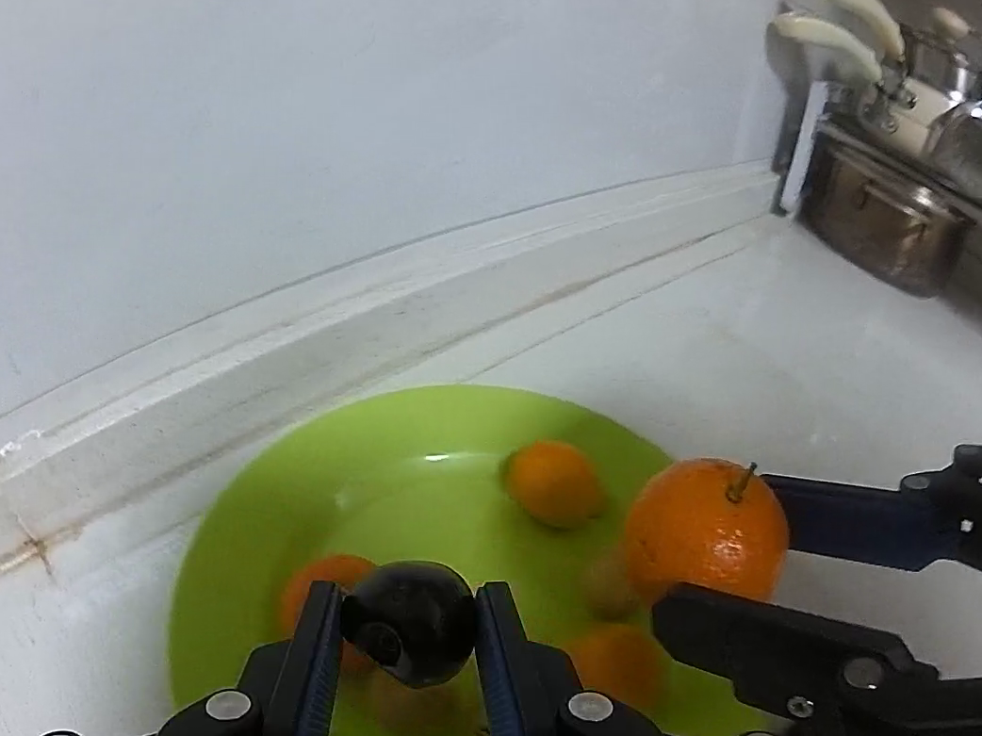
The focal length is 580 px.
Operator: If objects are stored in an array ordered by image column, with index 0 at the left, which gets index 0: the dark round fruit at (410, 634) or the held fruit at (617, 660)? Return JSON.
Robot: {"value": "the dark round fruit"}
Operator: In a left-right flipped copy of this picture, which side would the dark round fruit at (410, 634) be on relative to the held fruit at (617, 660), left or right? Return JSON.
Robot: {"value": "right"}
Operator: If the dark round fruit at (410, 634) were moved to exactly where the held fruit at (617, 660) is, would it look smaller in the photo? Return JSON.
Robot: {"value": "yes"}
